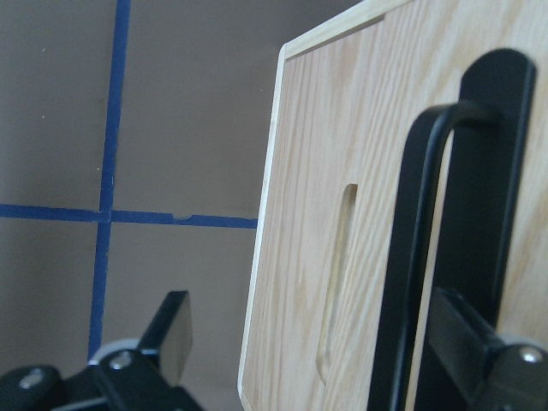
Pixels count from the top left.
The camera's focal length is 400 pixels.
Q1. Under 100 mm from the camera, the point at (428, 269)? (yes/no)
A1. no

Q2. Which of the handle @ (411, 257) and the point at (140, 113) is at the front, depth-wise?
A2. the handle @ (411, 257)

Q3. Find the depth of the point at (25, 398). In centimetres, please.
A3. roughly 8.6 cm

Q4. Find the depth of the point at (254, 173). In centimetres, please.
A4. roughly 36.8 cm

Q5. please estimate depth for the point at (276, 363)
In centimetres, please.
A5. roughly 31.6 cm

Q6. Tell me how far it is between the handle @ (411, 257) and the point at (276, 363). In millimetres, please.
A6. roughly 215 mm

